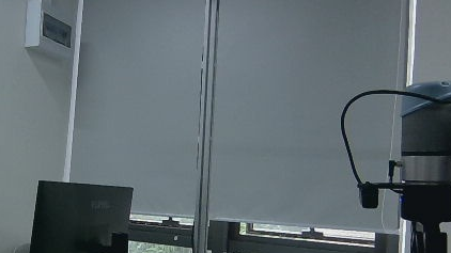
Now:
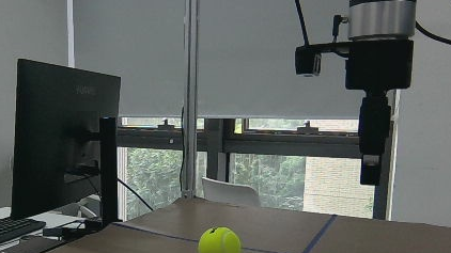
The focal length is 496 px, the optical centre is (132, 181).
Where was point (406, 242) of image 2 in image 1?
out of view
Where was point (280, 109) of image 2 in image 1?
[285, 214]
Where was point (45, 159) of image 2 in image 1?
out of view
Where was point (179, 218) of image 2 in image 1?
out of view
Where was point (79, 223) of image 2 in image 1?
out of view
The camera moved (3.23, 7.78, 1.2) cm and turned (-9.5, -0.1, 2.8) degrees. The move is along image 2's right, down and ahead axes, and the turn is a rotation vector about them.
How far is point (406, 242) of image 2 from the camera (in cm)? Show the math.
Same point in image 1: out of view, so can't triangulate
Depth by eye ≈ 96.4 cm
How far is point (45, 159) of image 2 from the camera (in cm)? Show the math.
Same point in image 1: out of view, so can't triangulate
Depth by eye ≈ 105.2 cm
